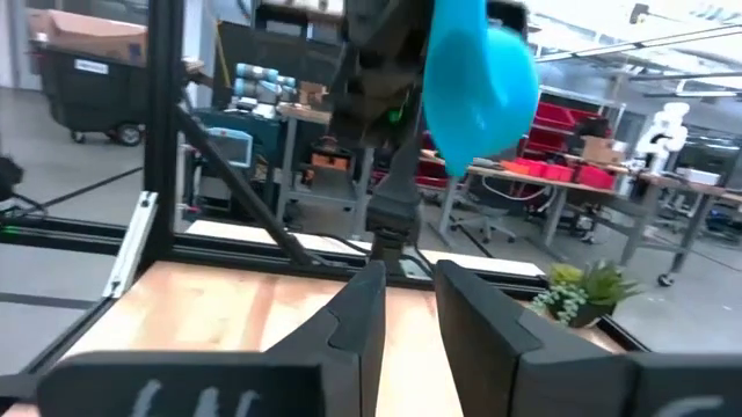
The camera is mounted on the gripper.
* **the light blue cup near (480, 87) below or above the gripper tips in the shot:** above
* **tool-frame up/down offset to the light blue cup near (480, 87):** up: 2 in
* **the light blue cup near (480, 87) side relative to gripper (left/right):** right
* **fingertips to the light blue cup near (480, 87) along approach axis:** 3 in
